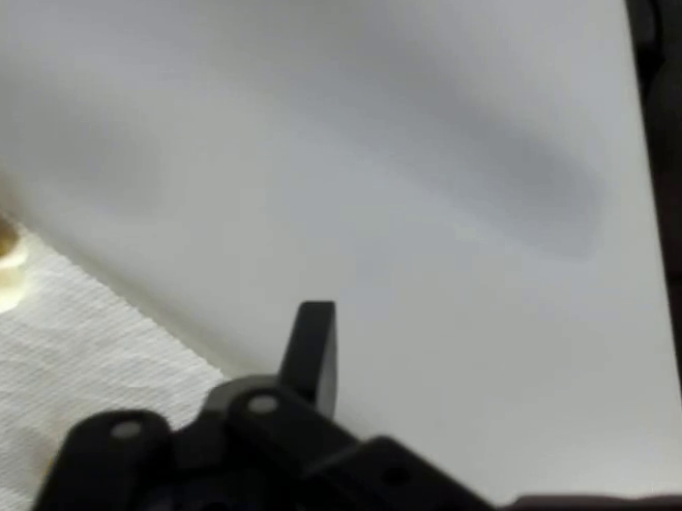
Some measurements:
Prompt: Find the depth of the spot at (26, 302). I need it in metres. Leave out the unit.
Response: 0.197

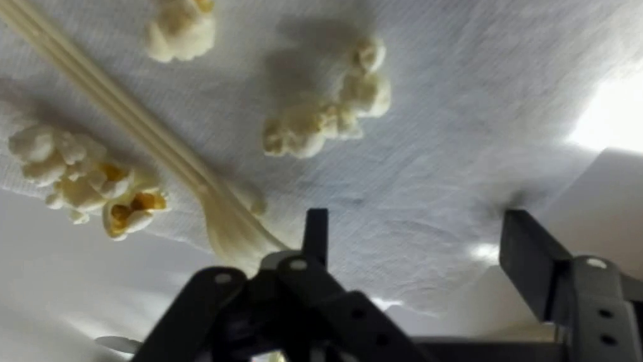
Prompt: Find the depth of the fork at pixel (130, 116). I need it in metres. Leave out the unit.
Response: 0.152

